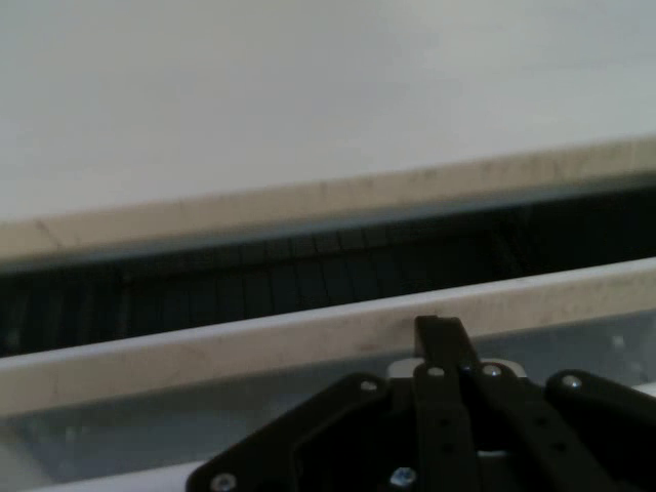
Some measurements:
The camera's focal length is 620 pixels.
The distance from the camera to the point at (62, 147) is 252 mm.
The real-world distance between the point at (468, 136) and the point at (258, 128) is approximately 85 mm.
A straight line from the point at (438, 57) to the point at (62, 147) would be 171 mm long.
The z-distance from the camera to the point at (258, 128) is 257 mm.
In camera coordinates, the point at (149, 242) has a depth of 233 mm.
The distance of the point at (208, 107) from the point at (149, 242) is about 72 mm.
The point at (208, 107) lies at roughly 270 mm from the camera.
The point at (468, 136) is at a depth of 246 mm.
